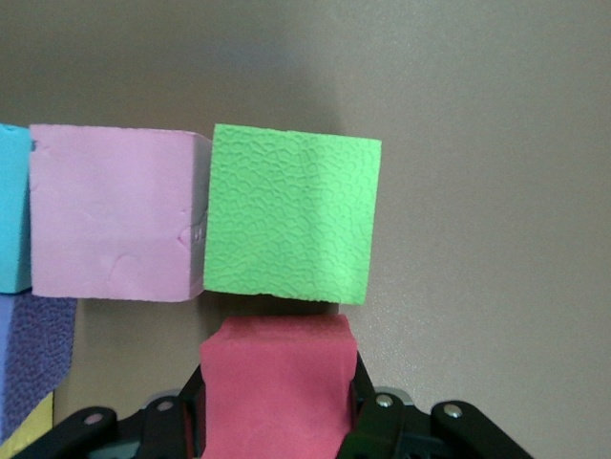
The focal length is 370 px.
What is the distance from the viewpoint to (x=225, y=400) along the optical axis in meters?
0.13

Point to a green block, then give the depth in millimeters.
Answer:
[291, 215], 136 millimeters

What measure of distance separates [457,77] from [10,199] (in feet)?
0.68

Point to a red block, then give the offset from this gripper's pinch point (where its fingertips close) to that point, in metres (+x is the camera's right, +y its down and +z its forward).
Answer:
(276, 382), offset (-0.001, -0.005, -0.030)

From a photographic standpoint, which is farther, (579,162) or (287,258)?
(579,162)

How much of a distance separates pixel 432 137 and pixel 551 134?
0.206 ft

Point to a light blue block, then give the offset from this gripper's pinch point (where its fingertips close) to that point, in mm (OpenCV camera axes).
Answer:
(12, 206), offset (-97, -69, -30)

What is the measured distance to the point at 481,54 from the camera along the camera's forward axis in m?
0.19

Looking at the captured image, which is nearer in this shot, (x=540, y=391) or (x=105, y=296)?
(x=105, y=296)

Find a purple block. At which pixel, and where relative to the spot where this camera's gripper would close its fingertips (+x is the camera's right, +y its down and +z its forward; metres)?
(34, 353), offset (-0.108, -0.007, -0.005)

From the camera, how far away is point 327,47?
189 mm

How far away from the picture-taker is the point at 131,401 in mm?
202

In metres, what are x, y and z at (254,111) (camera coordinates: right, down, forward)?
(-0.028, -0.062, 0.191)

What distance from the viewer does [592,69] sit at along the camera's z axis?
19.0 cm

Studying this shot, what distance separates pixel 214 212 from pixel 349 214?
5.0cm

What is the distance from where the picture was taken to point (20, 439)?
6.94 inches

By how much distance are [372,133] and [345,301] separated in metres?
0.10

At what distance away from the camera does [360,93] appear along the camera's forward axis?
190mm

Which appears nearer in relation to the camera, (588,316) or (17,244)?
(17,244)

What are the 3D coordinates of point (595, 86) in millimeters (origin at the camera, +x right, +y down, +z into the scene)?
(150, -75, 191)

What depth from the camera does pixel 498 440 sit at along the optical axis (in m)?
0.09

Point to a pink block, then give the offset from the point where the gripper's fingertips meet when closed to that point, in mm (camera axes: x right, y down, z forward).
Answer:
(115,215), offset (-60, -65, -30)
